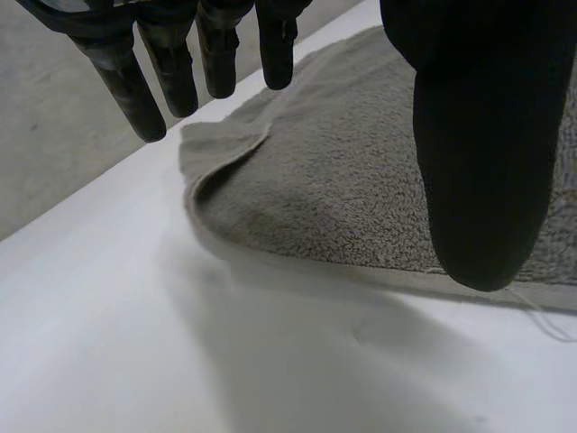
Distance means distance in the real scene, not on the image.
pixel (543, 239) distance from pixel (269, 262): 5.0 in
measured depth of pixel (57, 310): 10.6 in
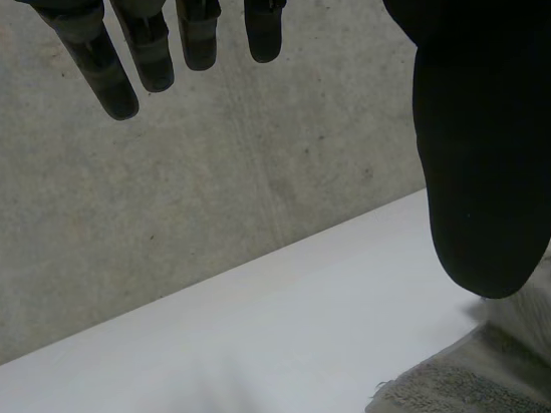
pixel (244, 249) distance from pixel (340, 249): 7.1 in
measured depth of pixel (244, 249): 27.6 in
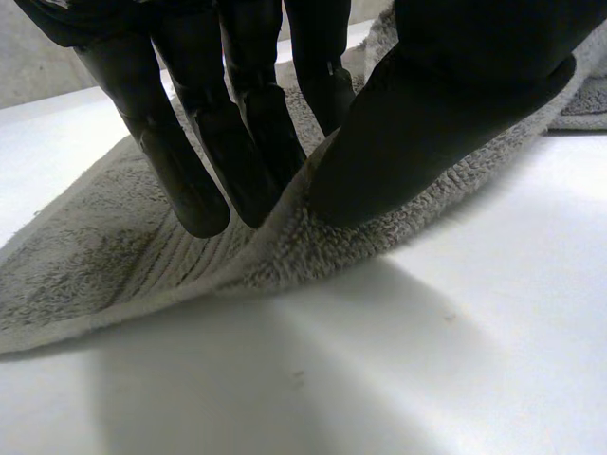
pixel (518, 324) distance from pixel (485, 245): 1.3 in
measured depth of pixel (19, 185): 8.8 in
